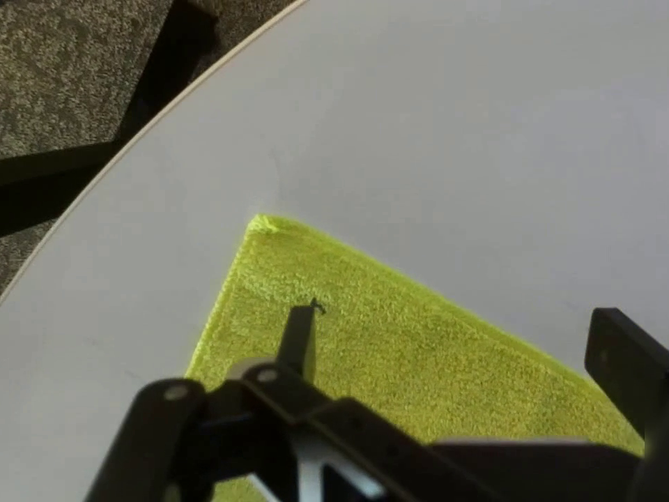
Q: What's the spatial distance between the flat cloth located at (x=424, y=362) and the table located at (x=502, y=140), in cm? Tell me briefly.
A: distance from the flat cloth located at (x=424, y=362) to the table located at (x=502, y=140) is roughly 11.2cm
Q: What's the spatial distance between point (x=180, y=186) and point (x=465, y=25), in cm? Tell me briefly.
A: distance from point (x=180, y=186) to point (x=465, y=25) is roughly 14.3cm
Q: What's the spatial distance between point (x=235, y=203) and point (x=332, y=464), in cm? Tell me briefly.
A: distance from point (x=235, y=203) to point (x=332, y=464) is roughly 16.9cm
